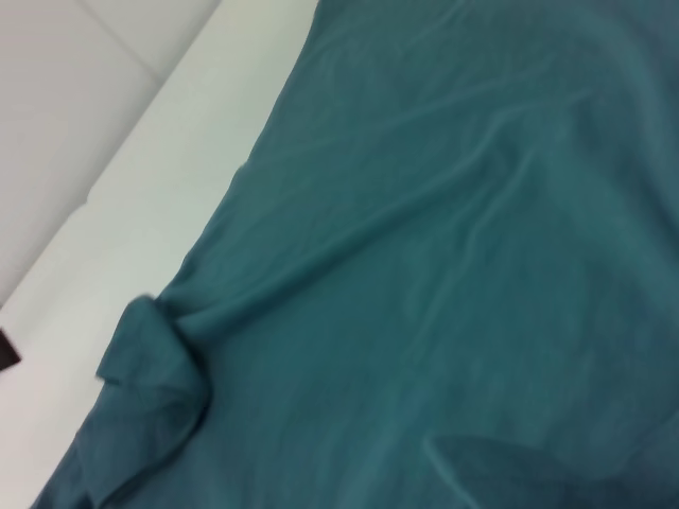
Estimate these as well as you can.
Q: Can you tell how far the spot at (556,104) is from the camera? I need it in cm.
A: Close to 38.3 centimetres.
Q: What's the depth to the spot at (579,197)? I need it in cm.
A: I'd estimate 32.7 centimetres.
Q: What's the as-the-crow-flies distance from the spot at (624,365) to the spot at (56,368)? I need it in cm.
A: approx 49.0 centimetres
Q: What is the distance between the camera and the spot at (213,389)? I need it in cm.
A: Its depth is about 41.3 centimetres.
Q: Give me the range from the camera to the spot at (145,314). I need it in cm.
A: Estimated at 46.0 centimetres.
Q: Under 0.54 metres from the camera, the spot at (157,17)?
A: No.
